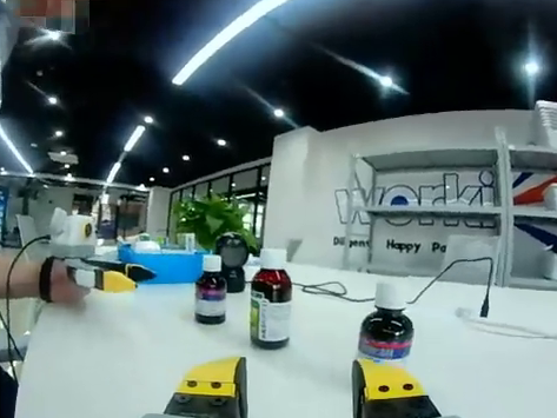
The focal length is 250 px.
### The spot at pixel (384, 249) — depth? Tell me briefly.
2.61 m from the camera.

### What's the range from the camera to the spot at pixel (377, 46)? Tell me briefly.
1.95 m from the camera.

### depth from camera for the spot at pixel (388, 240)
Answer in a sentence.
I'd say 2.61 m.

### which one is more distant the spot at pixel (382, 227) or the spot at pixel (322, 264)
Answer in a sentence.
The spot at pixel (322, 264) sits farther back.

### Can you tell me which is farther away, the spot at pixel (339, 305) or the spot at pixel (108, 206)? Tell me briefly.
Looks like the spot at pixel (108, 206).

